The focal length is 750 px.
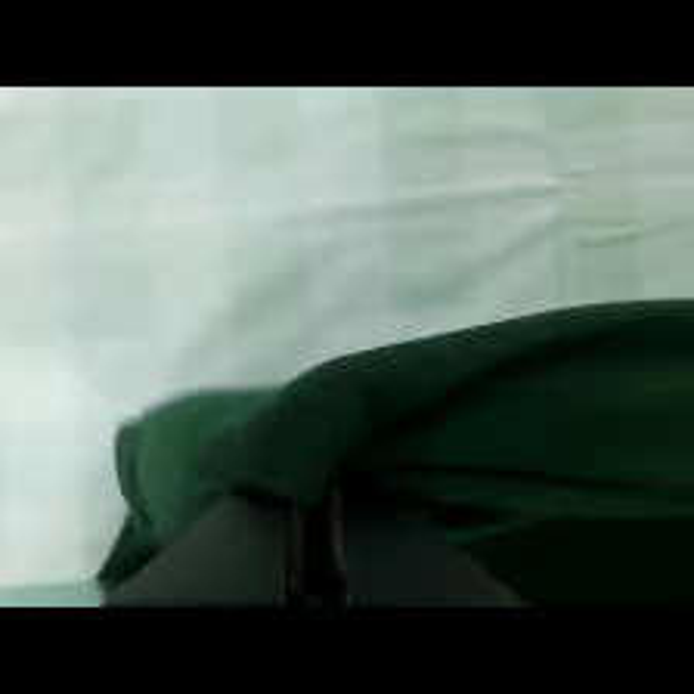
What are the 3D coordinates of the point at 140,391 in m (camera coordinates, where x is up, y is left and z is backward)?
(-0.016, 0.087, -0.355)

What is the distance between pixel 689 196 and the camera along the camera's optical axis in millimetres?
333

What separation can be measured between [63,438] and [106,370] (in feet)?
0.129

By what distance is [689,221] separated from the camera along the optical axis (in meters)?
0.332

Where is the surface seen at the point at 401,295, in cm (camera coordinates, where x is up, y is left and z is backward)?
(2.9, -3.6, -34.3)

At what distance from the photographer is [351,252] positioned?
0.346 metres

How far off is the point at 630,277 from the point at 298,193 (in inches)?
6.13

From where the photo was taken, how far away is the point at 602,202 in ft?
1.104

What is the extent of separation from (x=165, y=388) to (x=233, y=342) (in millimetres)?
40

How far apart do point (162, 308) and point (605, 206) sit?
0.209m

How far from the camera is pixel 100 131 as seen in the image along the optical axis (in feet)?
1.151

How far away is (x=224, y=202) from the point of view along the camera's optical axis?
35.1 centimetres

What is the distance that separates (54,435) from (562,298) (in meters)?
0.247

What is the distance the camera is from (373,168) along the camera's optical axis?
0.347 metres

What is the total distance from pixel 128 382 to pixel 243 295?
6.9 cm

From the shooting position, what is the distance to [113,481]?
0.359 m

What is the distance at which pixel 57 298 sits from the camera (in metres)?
0.355

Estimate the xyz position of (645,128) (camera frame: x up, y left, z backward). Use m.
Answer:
(0.104, -0.145, -0.334)
